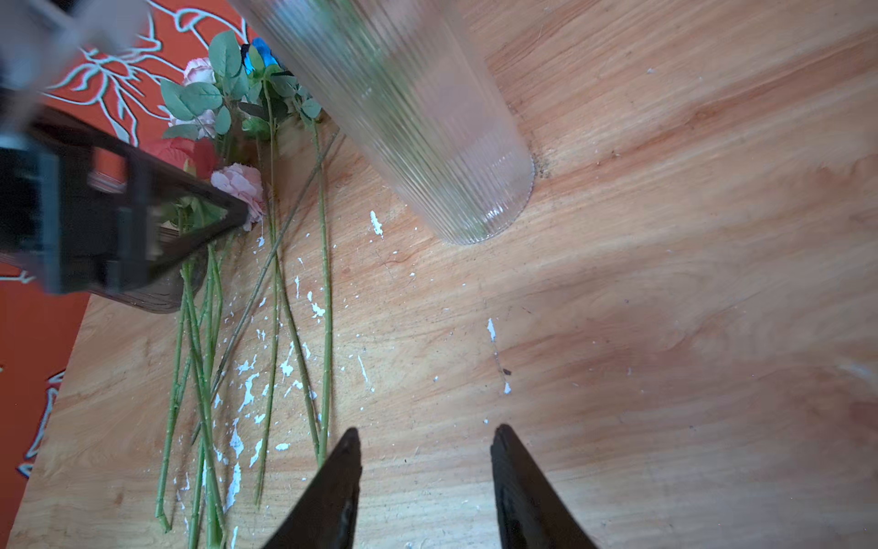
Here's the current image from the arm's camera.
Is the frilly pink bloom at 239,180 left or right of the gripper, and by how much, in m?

0.210 left

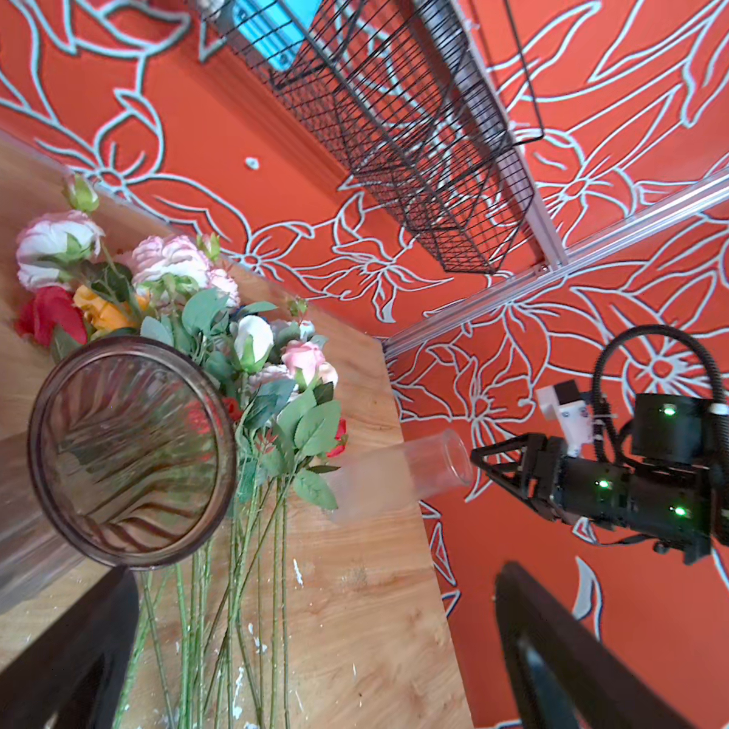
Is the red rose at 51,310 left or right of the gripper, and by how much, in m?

0.220 left

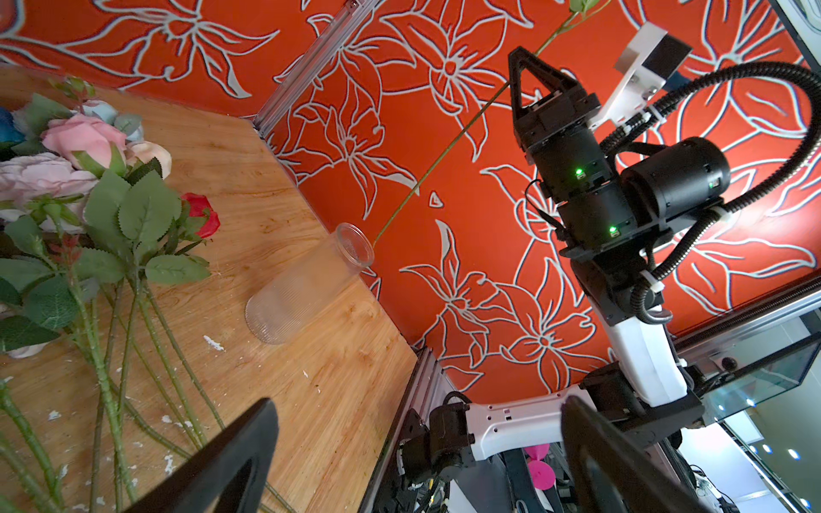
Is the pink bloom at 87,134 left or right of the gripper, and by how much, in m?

0.326 left

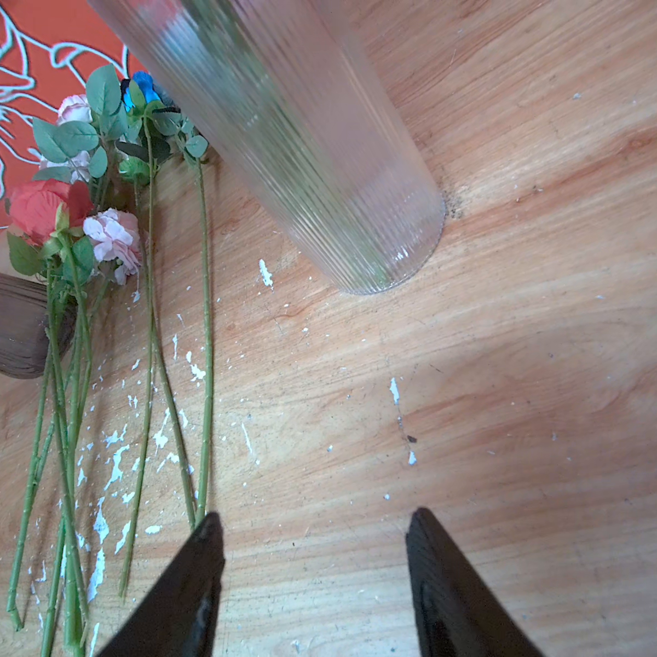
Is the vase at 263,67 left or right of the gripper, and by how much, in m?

0.018 left

